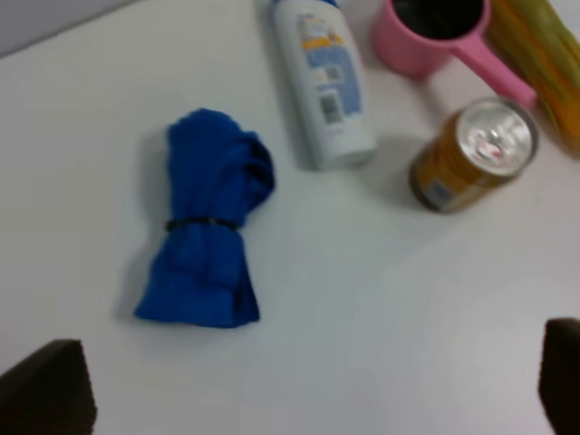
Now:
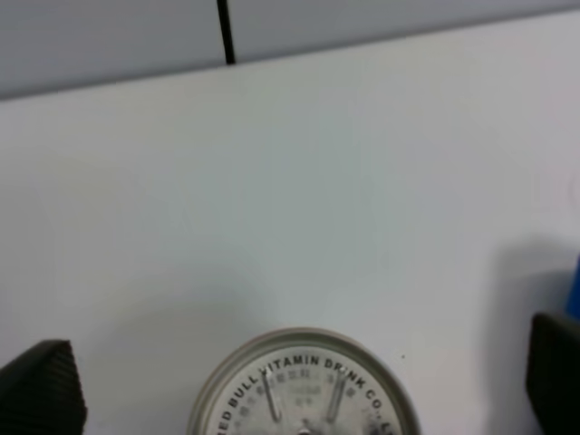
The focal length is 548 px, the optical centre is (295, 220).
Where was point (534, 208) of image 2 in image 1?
[148, 104]
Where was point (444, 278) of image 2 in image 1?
[103, 161]
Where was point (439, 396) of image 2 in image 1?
[114, 225]
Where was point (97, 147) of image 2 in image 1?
out of view
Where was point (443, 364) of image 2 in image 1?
[113, 208]
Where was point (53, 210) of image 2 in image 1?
out of view
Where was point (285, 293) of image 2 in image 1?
[7, 200]
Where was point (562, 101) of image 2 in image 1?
[155, 31]
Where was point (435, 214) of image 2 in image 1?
[89, 125]
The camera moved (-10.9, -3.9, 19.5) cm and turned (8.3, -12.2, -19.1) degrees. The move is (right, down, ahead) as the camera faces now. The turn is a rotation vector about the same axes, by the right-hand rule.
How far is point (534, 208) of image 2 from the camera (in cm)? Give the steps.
Match in image 1: (148, 104)
Lens distortion: small
Corrected for the turn = (148, 104) rotated by (-8.3, 12.2, 19.1) degrees = (299, 165)
Parallax in x = 299 − 534 = -235 px
Pixels from centre = 299 − 295 = 4 px
Depth = (focal length × move right − pixels from centre × move ahead) / parallax = (548 × (-10.9) − 4 × 19.5) / (-235) = (-5973.2 − 78) / (-235) = -6051.2 / (-235) = 25.7 cm
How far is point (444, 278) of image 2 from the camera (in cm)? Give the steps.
Match in image 1: (103, 161)
Lens distortion: small
Corrected for the turn = (103, 161) rotated by (-8.3, 12.2, 19.1) degrees = (241, 203)
Parallax in x = 241 − 444 = -203 px
Pixels from centre = 241 − 295 = -54 px
Depth = (focal length × move right − pixels from centre × move ahead) / parallax = (548 × (-10.9) − (-54) × 19.5) / (-203) = (-5973.2 − (-1053)) / (-203) = -4920.2 / (-203) = 24.2 cm
